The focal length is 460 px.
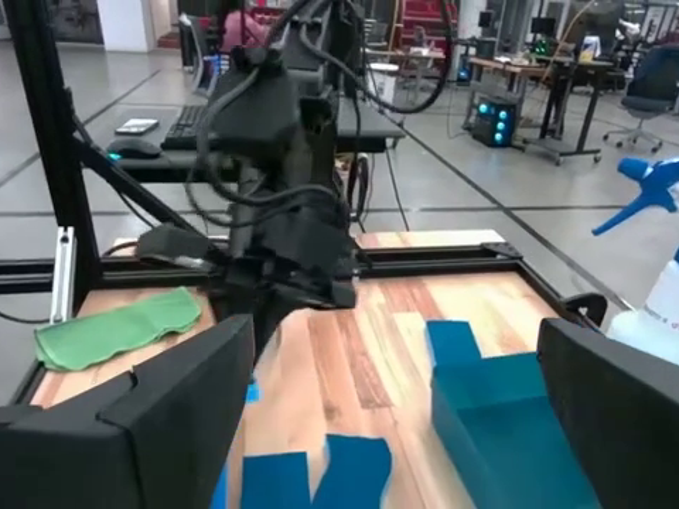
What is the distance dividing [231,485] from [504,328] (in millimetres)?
445

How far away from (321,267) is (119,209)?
2.998 meters

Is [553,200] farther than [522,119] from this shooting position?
No

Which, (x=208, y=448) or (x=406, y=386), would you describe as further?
(x=406, y=386)

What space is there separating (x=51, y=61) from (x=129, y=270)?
12.92 inches

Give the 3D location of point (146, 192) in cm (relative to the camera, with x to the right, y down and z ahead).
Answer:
(-28.4, -9.1, 68.8)

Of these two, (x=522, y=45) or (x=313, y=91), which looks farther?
(x=522, y=45)

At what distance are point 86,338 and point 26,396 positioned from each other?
0.346 ft

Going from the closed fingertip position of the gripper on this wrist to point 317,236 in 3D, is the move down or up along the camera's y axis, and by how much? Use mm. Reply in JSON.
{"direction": "up", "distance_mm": 32}

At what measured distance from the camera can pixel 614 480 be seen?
7.8cm

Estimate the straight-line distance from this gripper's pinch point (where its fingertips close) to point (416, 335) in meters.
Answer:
0.574

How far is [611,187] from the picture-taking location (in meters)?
4.199

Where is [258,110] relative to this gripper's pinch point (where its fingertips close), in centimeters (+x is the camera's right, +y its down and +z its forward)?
(-7.0, -11.7, 21.0)

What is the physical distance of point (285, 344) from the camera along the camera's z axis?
636 millimetres

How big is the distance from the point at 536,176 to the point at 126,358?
439.6cm

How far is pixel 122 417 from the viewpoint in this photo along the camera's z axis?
61 millimetres

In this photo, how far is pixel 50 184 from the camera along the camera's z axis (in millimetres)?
643

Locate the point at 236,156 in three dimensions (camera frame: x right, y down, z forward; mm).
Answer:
(-74, -72, 338)

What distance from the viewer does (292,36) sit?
457mm

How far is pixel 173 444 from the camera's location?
0.071 meters

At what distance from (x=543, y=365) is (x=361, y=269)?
2.271 feet

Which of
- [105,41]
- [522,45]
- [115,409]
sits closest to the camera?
[115,409]

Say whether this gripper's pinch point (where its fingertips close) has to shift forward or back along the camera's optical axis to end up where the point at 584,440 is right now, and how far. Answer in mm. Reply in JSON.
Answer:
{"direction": "back", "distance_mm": 22}

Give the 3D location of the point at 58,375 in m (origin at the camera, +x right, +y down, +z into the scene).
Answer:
(-0.339, 0.146, 0.564)

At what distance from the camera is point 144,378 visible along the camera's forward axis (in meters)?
0.074

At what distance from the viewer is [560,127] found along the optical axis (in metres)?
5.071

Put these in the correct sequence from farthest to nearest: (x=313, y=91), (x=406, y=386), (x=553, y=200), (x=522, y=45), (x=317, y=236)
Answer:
(x=522, y=45)
(x=553, y=200)
(x=406, y=386)
(x=313, y=91)
(x=317, y=236)
